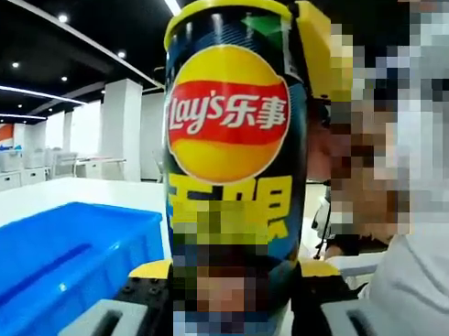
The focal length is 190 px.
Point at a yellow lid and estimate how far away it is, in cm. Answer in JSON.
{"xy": [211, 5], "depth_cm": 4.9}
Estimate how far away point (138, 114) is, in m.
4.01
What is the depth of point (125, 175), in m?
3.57
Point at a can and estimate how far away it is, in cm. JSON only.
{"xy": [235, 131], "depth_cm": 5.4}
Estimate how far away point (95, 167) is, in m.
2.40
